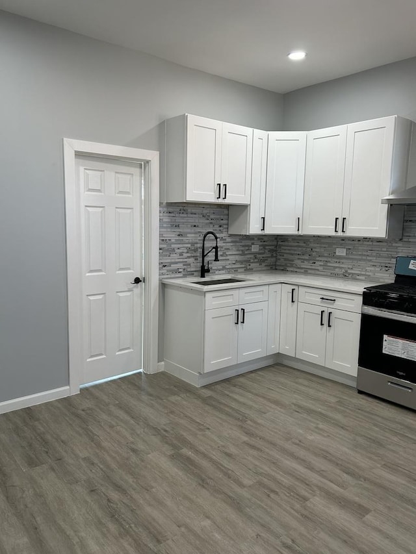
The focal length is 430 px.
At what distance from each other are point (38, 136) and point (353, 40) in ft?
8.31

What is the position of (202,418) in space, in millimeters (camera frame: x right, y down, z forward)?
(-41, 1057, 3186)

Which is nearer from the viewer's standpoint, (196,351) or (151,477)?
(151,477)

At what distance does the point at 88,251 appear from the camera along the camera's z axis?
3.62m

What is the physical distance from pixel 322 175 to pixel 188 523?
3237 millimetres

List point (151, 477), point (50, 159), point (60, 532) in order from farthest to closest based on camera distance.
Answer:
point (50, 159) → point (151, 477) → point (60, 532)

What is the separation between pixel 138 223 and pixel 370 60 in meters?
2.52

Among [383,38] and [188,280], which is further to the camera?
[188,280]

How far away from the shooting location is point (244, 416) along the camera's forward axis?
3234 mm

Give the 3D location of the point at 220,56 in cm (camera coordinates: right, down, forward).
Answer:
(10, -191, 369)

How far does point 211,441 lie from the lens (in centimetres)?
286

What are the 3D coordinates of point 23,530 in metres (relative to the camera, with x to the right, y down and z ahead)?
(-0.88, 1.21, 2.04)

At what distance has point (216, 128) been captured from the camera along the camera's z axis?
3.84m

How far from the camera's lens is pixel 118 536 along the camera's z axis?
6.59ft

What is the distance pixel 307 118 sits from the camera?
4.62 metres

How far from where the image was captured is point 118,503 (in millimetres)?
2236

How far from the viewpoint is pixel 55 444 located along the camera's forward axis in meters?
2.79

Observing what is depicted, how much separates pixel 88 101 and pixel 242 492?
302 cm

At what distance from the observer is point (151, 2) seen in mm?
2750

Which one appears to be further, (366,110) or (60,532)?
(366,110)

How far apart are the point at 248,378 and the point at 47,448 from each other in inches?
75.0

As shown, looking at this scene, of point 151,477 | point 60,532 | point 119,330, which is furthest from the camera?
point 119,330

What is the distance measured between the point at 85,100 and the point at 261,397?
2.81m
